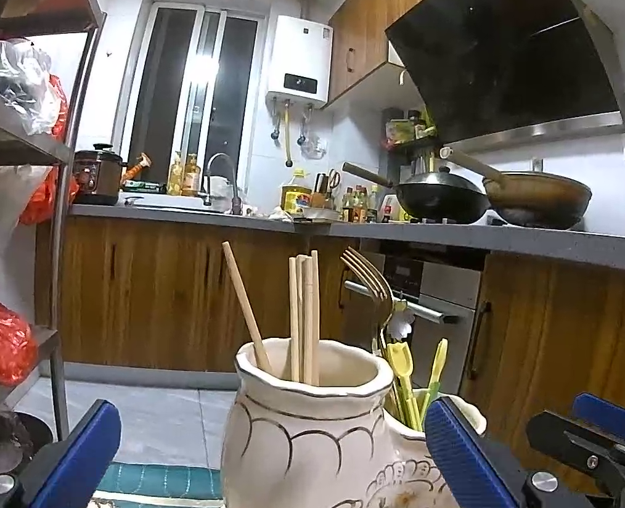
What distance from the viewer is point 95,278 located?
55.31 inches

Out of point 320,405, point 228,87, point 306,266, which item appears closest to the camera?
point 320,405

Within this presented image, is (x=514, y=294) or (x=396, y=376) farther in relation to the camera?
(x=514, y=294)

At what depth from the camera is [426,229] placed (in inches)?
33.02

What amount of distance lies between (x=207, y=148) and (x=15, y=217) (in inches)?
59.71

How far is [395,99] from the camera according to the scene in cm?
186.6

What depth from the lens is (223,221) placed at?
154.9 cm

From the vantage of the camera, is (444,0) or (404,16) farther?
(404,16)

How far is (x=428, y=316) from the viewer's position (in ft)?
2.508

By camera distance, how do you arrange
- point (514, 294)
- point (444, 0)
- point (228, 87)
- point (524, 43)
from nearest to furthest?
point (514, 294)
point (524, 43)
point (444, 0)
point (228, 87)

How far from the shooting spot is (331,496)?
156 mm

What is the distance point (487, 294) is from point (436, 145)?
3.888 ft

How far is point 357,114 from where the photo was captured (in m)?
2.070

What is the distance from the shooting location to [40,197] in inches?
42.55

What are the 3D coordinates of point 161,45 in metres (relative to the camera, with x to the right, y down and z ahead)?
(-0.915, -1.375, 2.047)

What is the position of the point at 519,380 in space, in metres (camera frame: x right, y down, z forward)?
(0.361, 0.202, 0.555)

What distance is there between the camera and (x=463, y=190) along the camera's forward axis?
45.64 inches

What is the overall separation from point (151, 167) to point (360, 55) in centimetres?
133.4

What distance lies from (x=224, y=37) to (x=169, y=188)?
1.109 meters

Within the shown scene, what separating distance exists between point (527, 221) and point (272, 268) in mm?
1083

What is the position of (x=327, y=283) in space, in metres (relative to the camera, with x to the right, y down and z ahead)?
(0.057, 0.112, 1.432)

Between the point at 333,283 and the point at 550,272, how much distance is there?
91.8 centimetres
